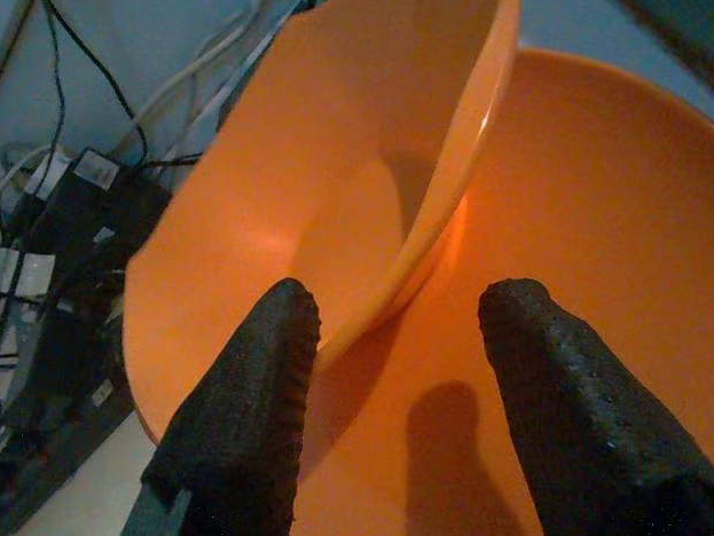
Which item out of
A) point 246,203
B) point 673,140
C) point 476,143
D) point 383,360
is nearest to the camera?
point 476,143

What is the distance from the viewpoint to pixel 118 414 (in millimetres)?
342

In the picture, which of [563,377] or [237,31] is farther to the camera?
[237,31]

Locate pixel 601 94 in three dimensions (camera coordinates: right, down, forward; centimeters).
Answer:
(6.9, -4.9, 12.9)

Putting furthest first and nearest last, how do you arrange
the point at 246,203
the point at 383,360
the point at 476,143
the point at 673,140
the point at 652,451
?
the point at 246,203
the point at 383,360
the point at 673,140
the point at 476,143
the point at 652,451

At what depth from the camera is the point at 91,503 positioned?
1.064ft

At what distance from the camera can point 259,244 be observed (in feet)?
0.737

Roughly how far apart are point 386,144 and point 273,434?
0.149 metres

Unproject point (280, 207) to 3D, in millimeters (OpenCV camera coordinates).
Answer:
(-37, -29, 224)

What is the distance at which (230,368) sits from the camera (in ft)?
0.233

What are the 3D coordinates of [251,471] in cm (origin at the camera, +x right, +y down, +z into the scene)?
(-1.3, 2.6, 5.8)

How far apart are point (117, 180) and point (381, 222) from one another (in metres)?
0.392

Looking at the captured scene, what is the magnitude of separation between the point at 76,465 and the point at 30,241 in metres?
0.226

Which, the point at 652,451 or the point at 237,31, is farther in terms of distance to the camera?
the point at 237,31

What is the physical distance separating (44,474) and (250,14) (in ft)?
1.354

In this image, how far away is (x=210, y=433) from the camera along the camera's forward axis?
0.200 feet

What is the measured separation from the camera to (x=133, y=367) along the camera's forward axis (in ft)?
0.623

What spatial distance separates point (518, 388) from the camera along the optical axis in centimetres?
8.4

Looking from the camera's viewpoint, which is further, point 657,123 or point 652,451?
point 657,123

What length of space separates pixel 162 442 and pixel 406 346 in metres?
0.099

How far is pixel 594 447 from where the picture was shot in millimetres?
60

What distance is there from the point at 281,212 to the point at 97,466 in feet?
0.870

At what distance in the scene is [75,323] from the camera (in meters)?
0.348
